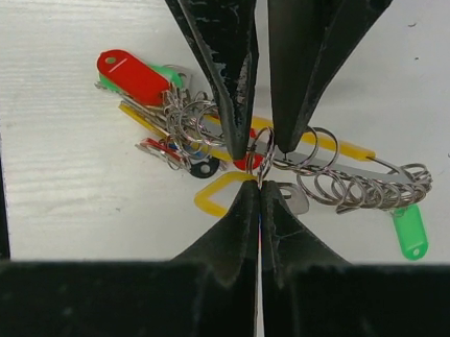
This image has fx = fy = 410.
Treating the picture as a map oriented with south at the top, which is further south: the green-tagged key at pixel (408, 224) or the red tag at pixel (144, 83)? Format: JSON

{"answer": "the red tag"}

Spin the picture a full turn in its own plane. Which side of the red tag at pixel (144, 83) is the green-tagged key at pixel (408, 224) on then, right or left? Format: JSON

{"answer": "right"}

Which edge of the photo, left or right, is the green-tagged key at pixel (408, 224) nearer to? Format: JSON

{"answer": "right"}

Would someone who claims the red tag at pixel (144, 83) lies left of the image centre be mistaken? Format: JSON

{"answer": "no"}

